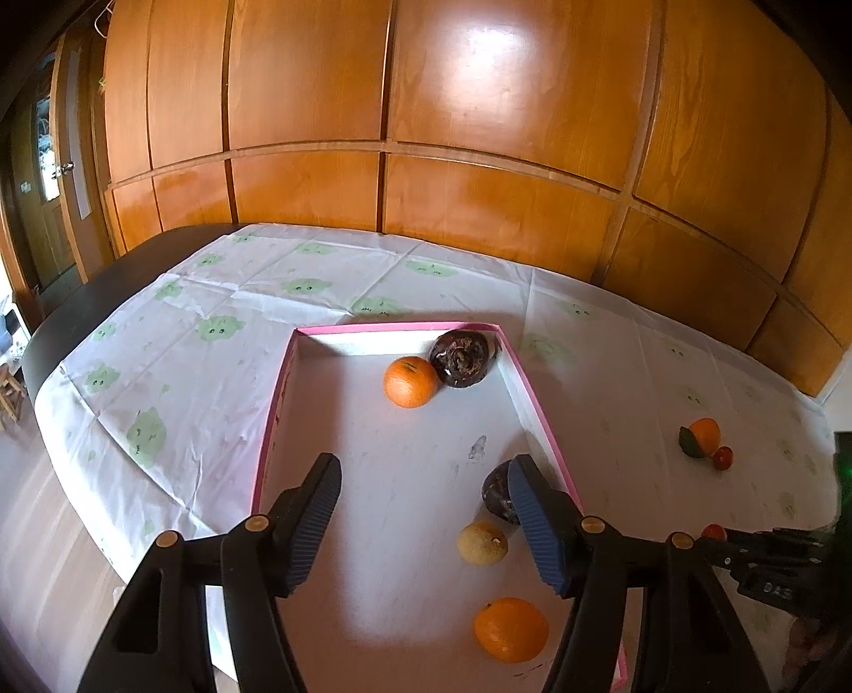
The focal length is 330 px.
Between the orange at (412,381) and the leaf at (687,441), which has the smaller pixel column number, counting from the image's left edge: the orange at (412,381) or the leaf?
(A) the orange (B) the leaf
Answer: (A)
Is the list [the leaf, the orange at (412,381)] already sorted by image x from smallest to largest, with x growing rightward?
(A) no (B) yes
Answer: (A)
